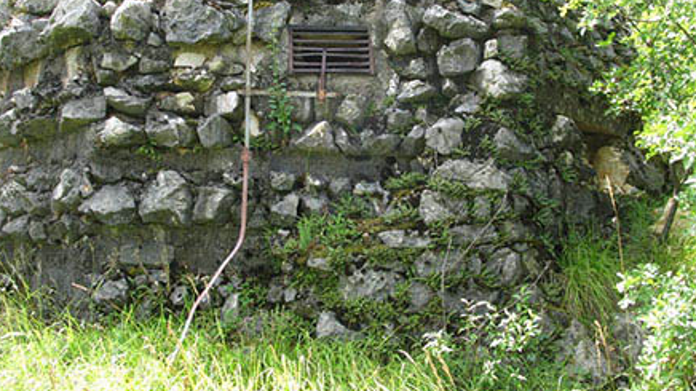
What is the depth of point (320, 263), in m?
3.727
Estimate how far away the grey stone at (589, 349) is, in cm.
348.6
